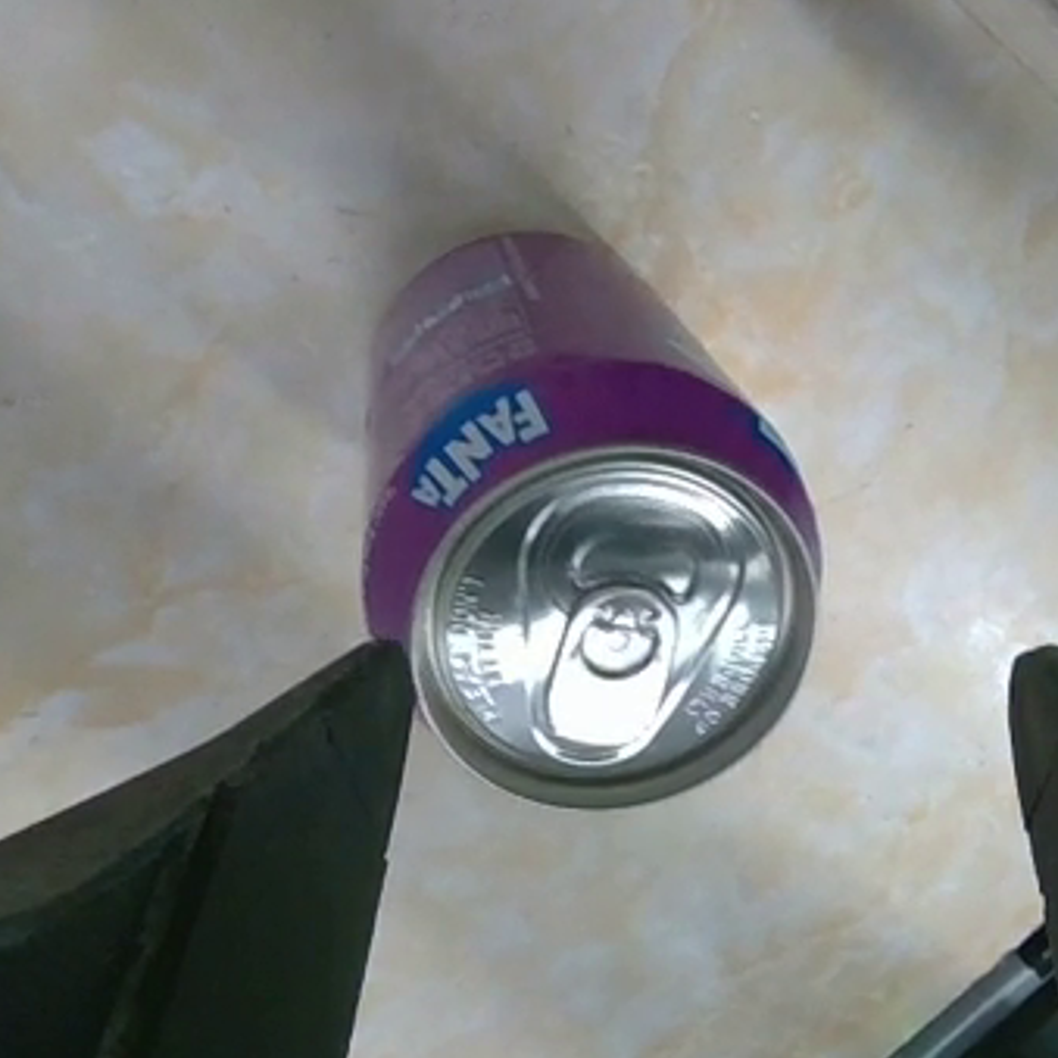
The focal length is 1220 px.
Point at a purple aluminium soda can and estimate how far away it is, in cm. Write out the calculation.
Location: (597, 544)
Edges: (373, 516), (816, 527)
Apparent size = √((816 - 373)² + (527 - 516)²) = 443 px
Actual size ≈ 5.8 cm
Distance from the camera = focal length · actual size / apparent size = 1220 · 5.8 / 443 = 16.0 cm
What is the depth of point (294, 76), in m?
0.224
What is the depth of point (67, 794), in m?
0.269
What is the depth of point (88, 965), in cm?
7.4
